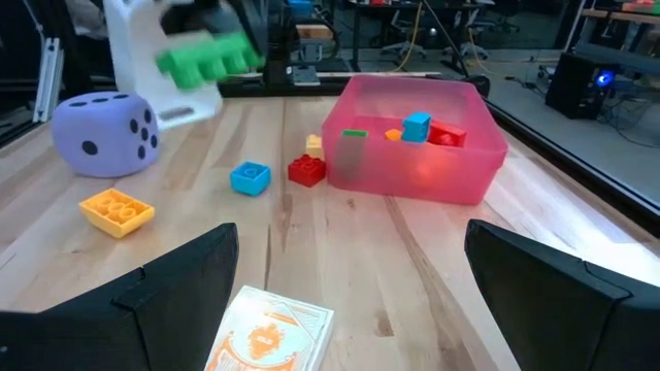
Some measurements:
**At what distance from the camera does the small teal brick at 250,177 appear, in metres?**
0.352 metres

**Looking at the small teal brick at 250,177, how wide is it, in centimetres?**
4.3 centimetres

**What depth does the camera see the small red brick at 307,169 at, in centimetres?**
37.3 centimetres

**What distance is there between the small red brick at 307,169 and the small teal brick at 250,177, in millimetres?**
63 millimetres

